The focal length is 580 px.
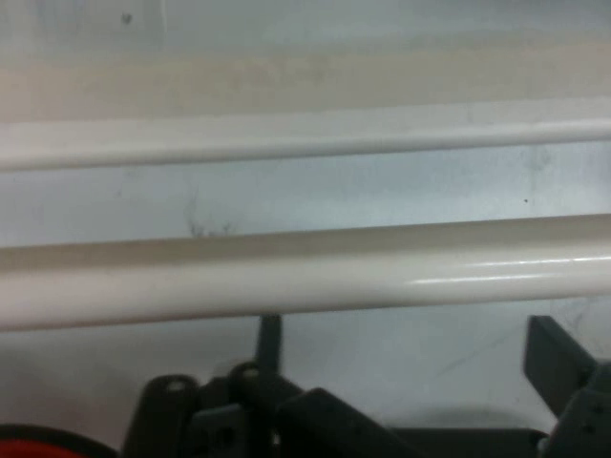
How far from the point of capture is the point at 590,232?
0.142 metres

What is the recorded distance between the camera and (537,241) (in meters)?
0.140

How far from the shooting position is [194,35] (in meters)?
0.304

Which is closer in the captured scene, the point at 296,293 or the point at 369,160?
the point at 296,293

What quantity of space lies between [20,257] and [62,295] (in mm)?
17

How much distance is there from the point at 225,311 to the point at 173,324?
130 millimetres

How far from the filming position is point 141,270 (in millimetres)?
139

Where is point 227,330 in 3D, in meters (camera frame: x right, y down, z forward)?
(-0.035, 0.046, 0.261)

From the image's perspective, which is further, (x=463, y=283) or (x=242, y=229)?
(x=242, y=229)

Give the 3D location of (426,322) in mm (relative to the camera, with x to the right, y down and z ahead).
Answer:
(55, 43, 264)

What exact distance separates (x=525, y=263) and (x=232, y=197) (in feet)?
0.557

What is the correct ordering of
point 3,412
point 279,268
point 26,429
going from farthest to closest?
point 3,412 → point 26,429 → point 279,268

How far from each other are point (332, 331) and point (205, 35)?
167mm

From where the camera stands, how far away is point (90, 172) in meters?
0.281

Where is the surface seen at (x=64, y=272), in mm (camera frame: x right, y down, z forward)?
(-58, 11, 139)

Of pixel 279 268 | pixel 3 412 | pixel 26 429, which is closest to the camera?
pixel 279 268

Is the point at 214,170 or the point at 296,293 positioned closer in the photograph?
the point at 296,293

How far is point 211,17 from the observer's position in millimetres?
307

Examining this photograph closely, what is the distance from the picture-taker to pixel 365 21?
1.009 feet

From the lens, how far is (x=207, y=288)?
0.451 feet

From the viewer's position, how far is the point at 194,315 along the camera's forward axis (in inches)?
5.55

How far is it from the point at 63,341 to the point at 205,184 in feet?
0.313

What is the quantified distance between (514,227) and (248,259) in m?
0.066
